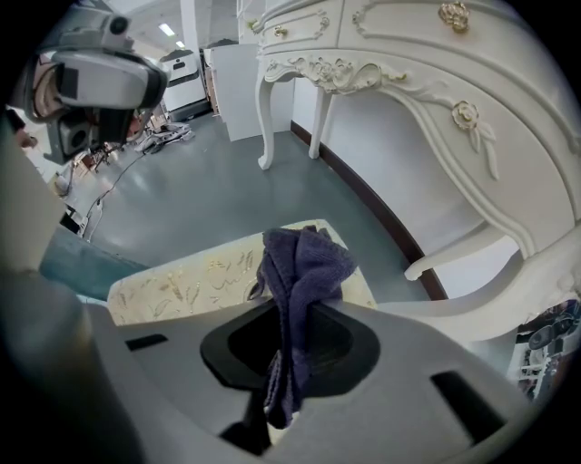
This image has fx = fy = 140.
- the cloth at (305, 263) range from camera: 10.2 cm
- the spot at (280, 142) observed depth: 104.1 cm
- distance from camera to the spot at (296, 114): 101.3 cm
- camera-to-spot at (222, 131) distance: 115.4 cm
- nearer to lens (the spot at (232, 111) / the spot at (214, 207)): the spot at (214, 207)
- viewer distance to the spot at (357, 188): 75.5 cm
